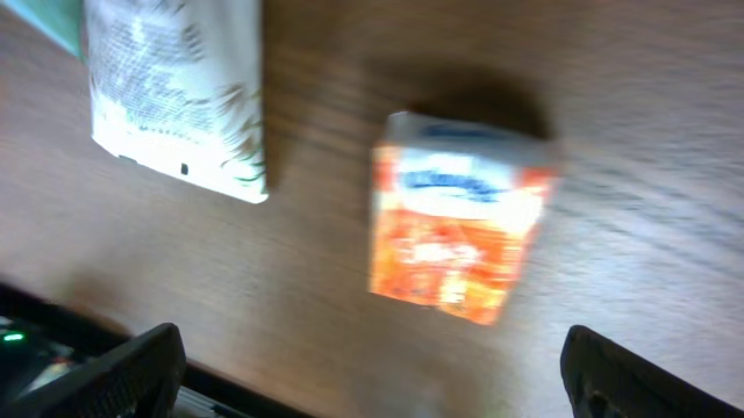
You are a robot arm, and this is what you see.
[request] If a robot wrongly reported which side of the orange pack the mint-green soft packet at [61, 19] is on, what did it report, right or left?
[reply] Right
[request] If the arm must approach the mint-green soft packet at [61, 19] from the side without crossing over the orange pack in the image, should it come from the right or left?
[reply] Left
